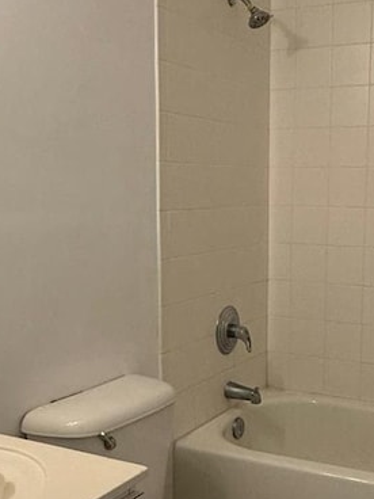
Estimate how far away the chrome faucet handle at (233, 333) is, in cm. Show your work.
Edges: (227, 306), (227, 356)
Physical size ≈ 18.0 cm
Size in the image = 356 - 306 = 50 px
Focal length ≈ 700 px
Distance from the camera = focal length · physical size / size in the image = 700 · 18.0 / 50 = 252.0 cm
